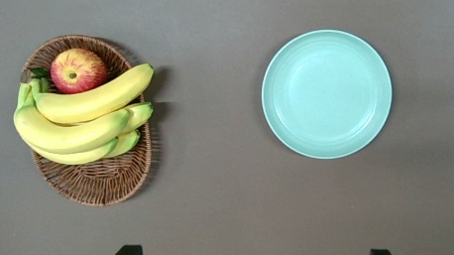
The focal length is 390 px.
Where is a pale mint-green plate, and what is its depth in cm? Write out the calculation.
Position in the image: (327, 85)
Endpoints: (262, 94), (391, 94)
Size in the image = 391 - 262 = 129 px
Actual size: about 19.8 cm
Distance from the camera = focal length * actual size / size in the image = 390 * 19.8 / 129 = 59.9 cm
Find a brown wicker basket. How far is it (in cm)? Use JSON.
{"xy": [102, 183], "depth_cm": 65.6}
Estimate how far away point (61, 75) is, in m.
0.560
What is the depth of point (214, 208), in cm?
66.6
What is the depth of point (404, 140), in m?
0.620
